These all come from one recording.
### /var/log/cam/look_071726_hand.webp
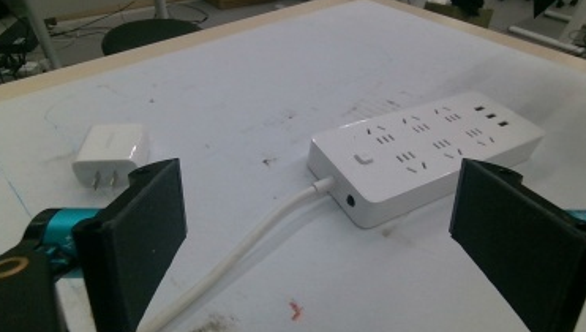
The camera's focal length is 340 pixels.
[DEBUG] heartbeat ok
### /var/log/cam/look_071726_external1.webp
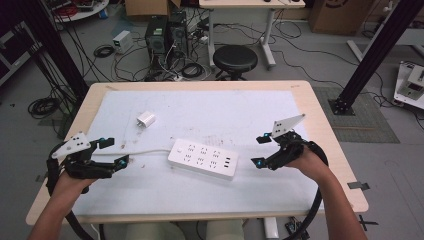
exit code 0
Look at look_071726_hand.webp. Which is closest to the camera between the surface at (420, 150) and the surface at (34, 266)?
the surface at (34, 266)

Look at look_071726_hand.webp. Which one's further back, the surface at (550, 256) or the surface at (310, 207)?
the surface at (310, 207)

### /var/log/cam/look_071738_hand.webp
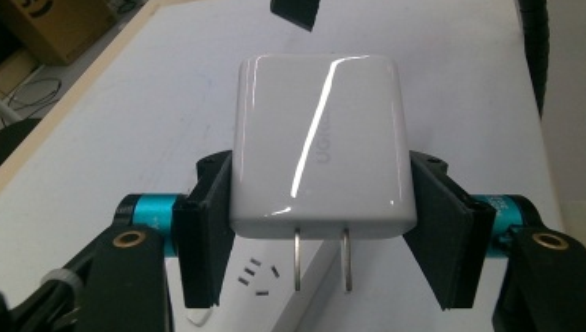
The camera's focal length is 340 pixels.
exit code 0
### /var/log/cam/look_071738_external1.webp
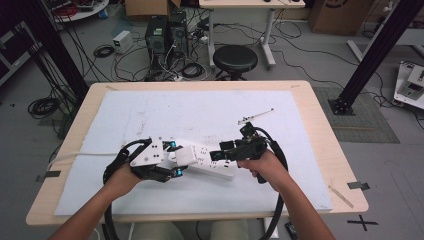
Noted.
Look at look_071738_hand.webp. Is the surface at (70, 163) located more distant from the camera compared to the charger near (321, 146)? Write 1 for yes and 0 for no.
1

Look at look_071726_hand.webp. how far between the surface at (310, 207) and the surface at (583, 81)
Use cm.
47.8 centimeters

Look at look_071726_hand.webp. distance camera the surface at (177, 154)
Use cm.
30.5 centimeters

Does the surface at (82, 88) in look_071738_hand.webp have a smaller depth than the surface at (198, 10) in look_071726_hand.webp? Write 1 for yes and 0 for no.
1

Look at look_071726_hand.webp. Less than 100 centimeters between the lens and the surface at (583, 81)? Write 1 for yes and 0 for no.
1

